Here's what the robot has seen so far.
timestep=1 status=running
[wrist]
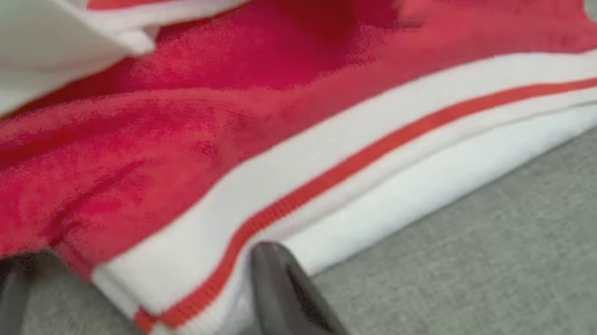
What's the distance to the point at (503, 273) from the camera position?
around 14.0 centimetres
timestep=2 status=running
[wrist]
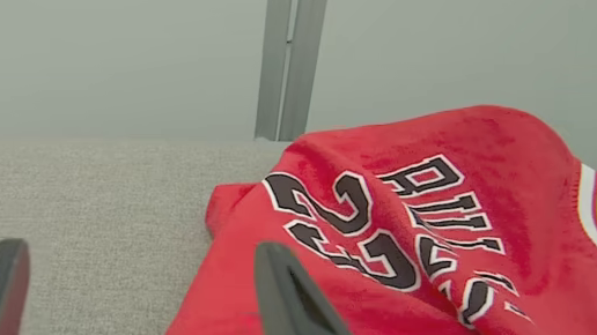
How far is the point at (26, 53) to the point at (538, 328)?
around 71.2 centimetres
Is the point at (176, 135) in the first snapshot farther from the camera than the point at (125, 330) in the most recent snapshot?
no
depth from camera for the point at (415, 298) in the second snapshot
around 29.2 centimetres
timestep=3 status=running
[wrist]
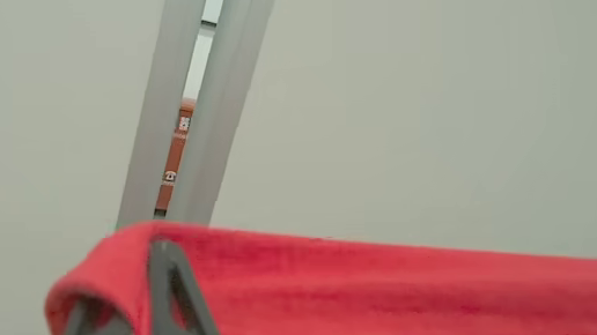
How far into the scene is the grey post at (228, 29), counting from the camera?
around 42.7 centimetres
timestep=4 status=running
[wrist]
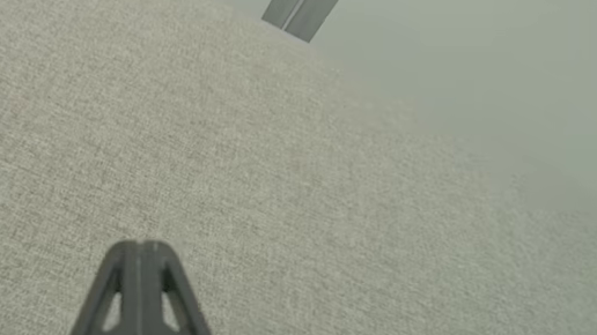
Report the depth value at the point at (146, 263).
around 8.8 centimetres
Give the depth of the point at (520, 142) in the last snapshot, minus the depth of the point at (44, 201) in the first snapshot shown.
83.7 centimetres
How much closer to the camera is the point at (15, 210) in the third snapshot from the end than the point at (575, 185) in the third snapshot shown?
27.0 centimetres
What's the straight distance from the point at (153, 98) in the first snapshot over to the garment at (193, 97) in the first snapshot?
around 0.8 centimetres
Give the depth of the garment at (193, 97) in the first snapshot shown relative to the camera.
around 10.2 centimetres
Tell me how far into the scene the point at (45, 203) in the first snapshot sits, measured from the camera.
around 8.1 centimetres
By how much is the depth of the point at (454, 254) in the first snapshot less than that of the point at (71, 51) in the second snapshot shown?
62.7 centimetres
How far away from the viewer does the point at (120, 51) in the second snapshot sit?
around 77.8 centimetres
